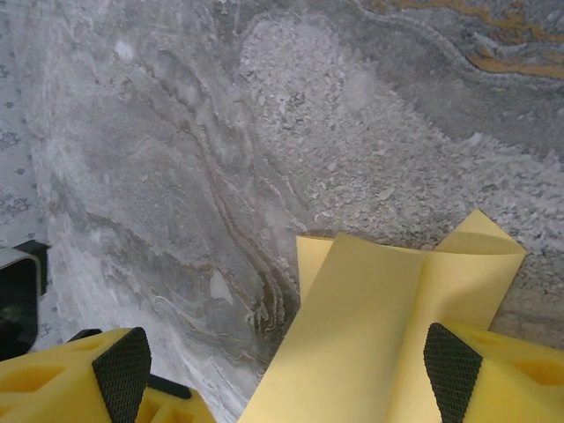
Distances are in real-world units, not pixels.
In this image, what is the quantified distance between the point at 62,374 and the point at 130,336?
18 mm

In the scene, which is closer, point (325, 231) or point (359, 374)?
point (359, 374)

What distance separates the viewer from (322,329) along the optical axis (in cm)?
10.4

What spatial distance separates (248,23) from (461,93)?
9.5cm

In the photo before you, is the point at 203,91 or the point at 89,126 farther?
the point at 89,126

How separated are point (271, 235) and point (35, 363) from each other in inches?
3.76

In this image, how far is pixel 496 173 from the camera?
0.282 feet

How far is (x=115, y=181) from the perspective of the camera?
288 mm

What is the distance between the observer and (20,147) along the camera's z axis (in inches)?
23.19

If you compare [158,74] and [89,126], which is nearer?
[158,74]

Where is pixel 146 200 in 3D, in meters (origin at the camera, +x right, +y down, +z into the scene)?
(-0.097, -0.008, 0.245)

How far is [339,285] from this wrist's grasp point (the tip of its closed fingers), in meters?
0.026

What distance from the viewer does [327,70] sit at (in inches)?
4.66

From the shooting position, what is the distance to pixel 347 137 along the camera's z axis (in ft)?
0.381

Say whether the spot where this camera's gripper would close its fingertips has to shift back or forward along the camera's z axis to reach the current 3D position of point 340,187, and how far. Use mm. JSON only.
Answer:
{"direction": "forward", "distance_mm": 28}

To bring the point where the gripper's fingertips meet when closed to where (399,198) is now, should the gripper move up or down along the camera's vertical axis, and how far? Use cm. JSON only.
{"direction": "up", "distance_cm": 3.9}

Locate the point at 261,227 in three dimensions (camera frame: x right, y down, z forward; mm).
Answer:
(-10, 7, 156)

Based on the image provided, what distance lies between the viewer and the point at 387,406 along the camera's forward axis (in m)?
0.104

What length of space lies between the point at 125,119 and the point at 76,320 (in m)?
0.366

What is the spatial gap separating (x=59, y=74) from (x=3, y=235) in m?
0.361

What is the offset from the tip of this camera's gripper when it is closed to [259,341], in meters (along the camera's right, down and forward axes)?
(-0.013, 0.029, 0.076)

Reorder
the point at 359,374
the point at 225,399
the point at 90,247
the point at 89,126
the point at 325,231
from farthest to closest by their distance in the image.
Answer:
the point at 90,247 → the point at 89,126 → the point at 225,399 → the point at 325,231 → the point at 359,374

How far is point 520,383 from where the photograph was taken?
6.1 centimetres

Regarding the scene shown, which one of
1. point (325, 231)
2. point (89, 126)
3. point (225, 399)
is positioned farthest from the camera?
point (89, 126)

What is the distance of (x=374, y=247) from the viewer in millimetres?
112

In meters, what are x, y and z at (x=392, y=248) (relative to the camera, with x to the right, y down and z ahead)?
(0.034, 0.011, 0.108)

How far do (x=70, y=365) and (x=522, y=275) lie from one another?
0.106m
